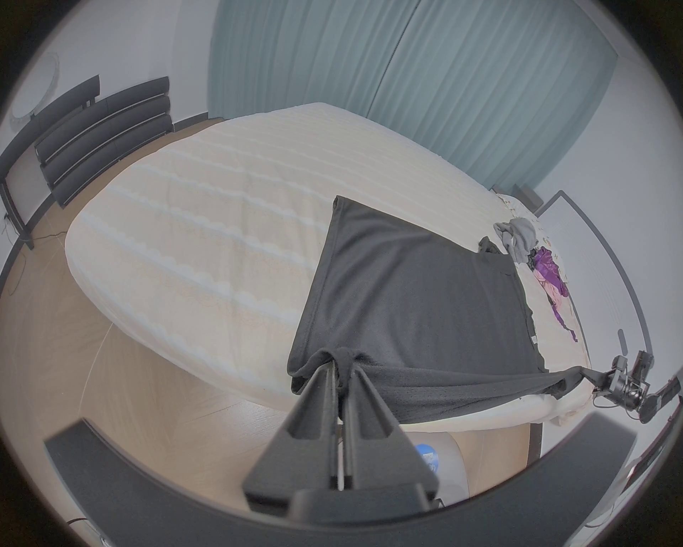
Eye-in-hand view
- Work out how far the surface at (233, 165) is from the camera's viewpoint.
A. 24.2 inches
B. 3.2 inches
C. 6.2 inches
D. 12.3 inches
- D. 12.3 inches
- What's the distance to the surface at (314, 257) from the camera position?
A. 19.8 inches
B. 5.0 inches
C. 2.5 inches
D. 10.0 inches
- D. 10.0 inches
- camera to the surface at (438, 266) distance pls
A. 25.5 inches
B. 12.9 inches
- B. 12.9 inches
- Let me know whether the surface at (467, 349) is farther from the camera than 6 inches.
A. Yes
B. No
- A. Yes
